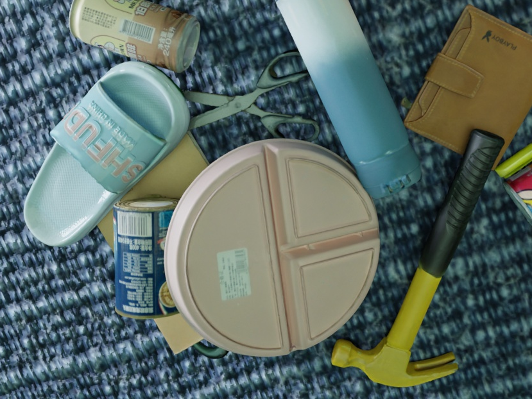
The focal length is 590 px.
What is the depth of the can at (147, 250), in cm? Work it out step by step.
Opposite edges: (145, 198), (144, 318)
Physical span ≈ 12.2 cm
Span in pixels = √((145 − 144)² + (318 − 198)²) = 120 px
Distance = focal length × physical span / span in pixels = 590 × 12.2 / 120 = 60.0 cm
